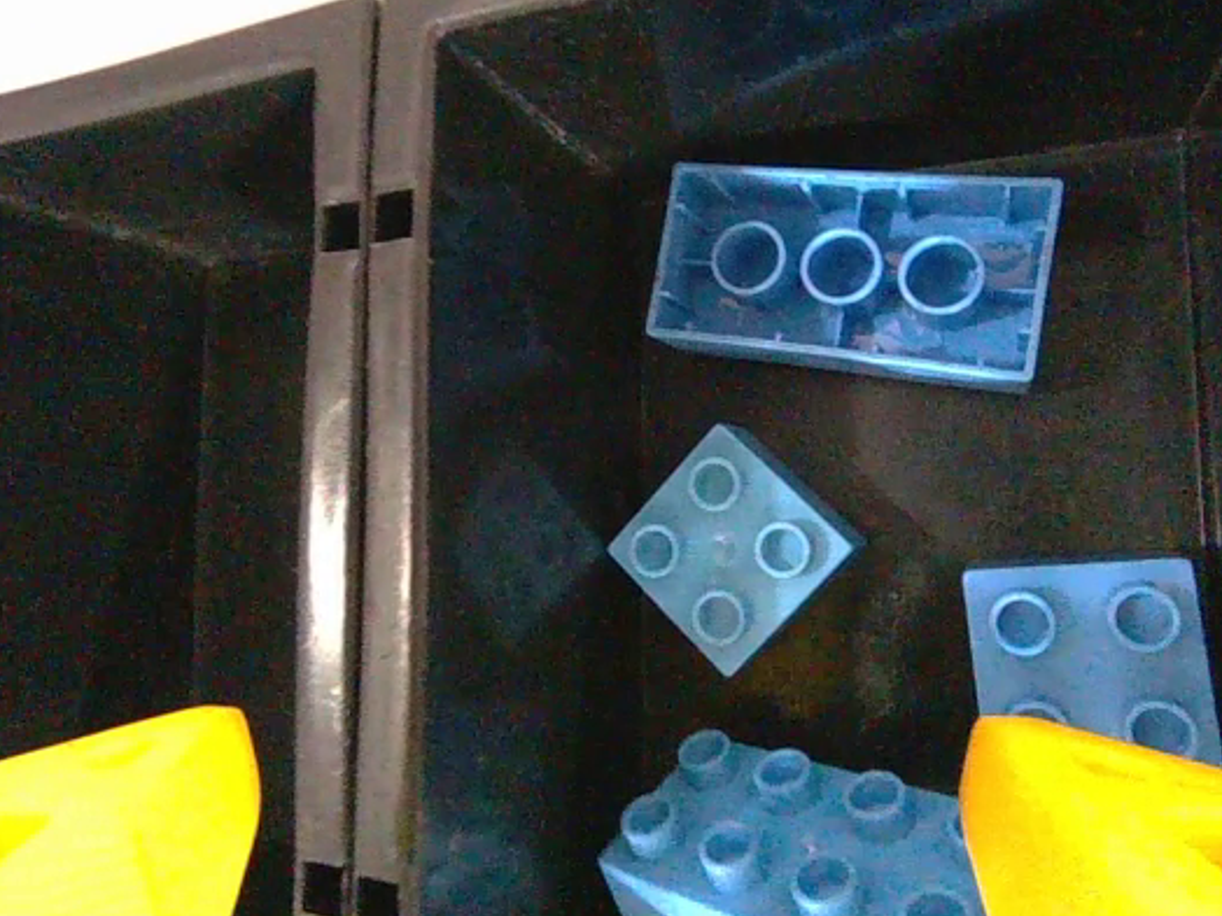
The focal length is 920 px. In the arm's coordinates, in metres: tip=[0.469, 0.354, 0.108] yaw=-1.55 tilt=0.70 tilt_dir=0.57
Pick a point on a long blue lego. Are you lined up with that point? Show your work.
Long blue lego: at (761, 854)
Where the gripper would land if lowered straight down: (799, 664)
Gap right in the picture ~ 0.000 m
Gap up in the picture ~ -0.025 m
Picture right, in the arm's axes = (cos(yaw), sin(yaw)) = (cos(-1.55), sin(-1.55)) = (0.021, -1.000)
Picture up, in the arm's axes = (-sin(yaw), cos(yaw)) = (1.000, 0.021)
Move = gap right * picture right + gap up * picture up = 0.000 * (0.021, -1.000) + (-0.025) * (1.000, 0.021) = (-0.025, -0.001) m
New position = tip + move = (0.469, 0.354) + (-0.025, -0.001) = (0.444, 0.353) m
Length of the move = sqrt((-0.025)**2 + (-0.001)**2) = 0.025 m
Lined up (within 0.02 m)? 0.025 >= 0.02, so no
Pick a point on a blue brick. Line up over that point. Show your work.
Blue brick: at (1094, 646)
Where the gripper would land if lowered straight down: (799, 664)
Gap right in the picture ~ 0.048 m
Gap up in the picture ~ 0.007 m
Picture right, in the arm's axes = (cos(yaw), sin(yaw)) = (cos(-1.55), sin(-1.55)) = (0.021, -1.000)
Picture up, in the arm's axes = (-sin(yaw), cos(yaw)) = (1.000, 0.021)
Move = gap right * picture right + gap up * picture up = 0.048 * (0.021, -1.000) + 0.007 * (1.000, 0.021) = (0.008, -0.048) m
New position = tip + move = (0.469, 0.354) + (0.008, -0.048) = (0.477, 0.306) m
Length of the move = sqrt(0.008**2 + (-0.048)**2) = 0.049 m
Lined up before moving (within 0.02 m)? 0.049 >= 0.02, so no
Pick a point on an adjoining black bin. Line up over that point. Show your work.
Adjoining black bin: at (1108, 17)
Where the gripper would land if lowered straight down: (799, 664)
Gap right in the picture ~ 0.054 m
Gap up in the picture ~ 0.090 m
Picture right, in the arm's axes = (cos(yaw), sin(yaw)) = (cos(-1.55), sin(-1.55)) = (0.021, -1.000)
Picture up, in the arm's axes = (-sin(yaw), cos(yaw)) = (1.000, 0.021)
Move = gap right * picture right + gap up * picture up = 0.054 * (0.021, -1.000) + 0.090 * (1.000, 0.021) = (0.091, -0.052) m
New position = tip + move = (0.469, 0.354) + (0.091, -0.052) = (0.560, 0.302) m
Length of the move = sqrt(0.091**2 + (-0.052)**2) = 0.105 m
Lined up before moving (within 0.02 m)? 0.105 >= 0.02, so no
